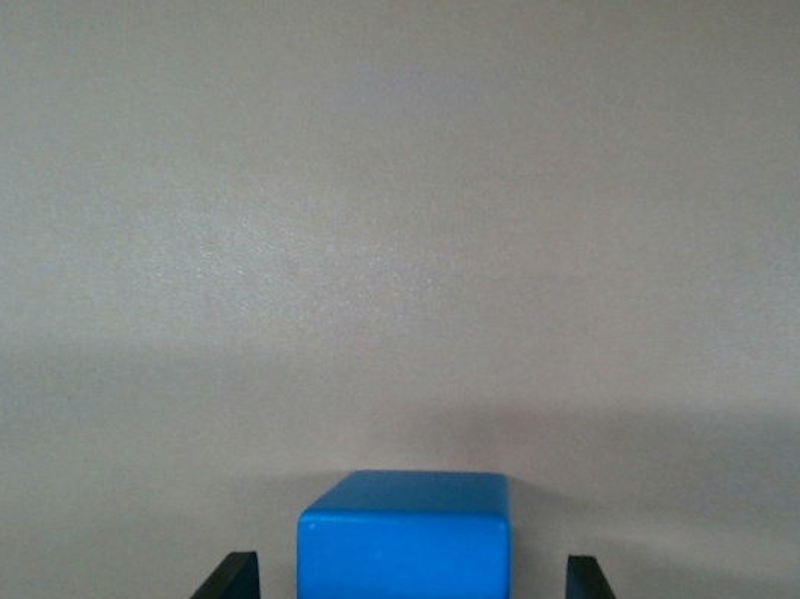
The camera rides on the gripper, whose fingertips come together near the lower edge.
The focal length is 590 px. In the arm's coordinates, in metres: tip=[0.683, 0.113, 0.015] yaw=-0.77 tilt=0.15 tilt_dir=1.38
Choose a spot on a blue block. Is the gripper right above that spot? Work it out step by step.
Blue block: at (404, 589)
Going straight down, the gripper lands at: (418, 575)
Error right in the picture ≈ 0.001 m
Error up in the picture ≈ 0.006 m (as if seen from straight overhead; perspective puts the point's pixel below the landing spot)
Picture right, in the arm's axes = (cos(yaw), sin(yaw)) = (cos(-0.77), sin(-0.77)) = (0.718, -0.696)
Picture up, in the arm's axes = (-sin(yaw), cos(yaw)) = (0.696, 0.718)
Move = error right × picture right + error up × picture up = 0.001 × (0.718, -0.696) + 0.006 × (0.696, 0.718) = (0.005, 0.004) m
Goal = tip + move = (0.683, 0.113) + (0.005, 0.004) = (0.688, 0.117) m
Distance to move = √(0.005² + 0.004²) = 0.006 m
Lined up (within 0.02 m)? 0.006 < 0.02, so yes
